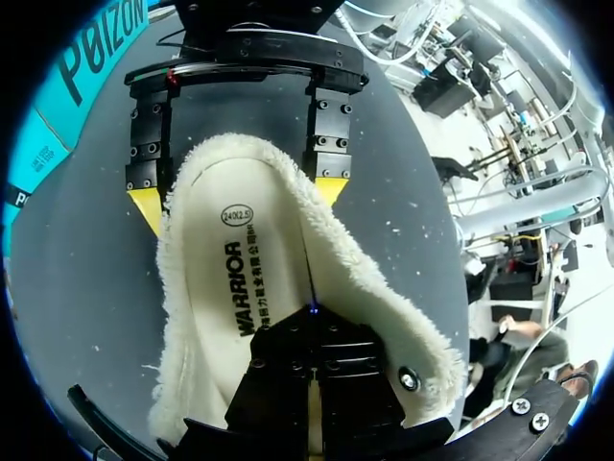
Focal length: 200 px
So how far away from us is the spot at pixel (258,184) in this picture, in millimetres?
100 mm
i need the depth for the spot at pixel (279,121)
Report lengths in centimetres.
14.9 cm
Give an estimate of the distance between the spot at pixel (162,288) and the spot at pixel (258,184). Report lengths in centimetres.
9.0 cm
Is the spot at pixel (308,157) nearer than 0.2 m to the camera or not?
Yes
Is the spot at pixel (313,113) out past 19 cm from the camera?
No
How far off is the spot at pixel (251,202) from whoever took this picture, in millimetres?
101 mm
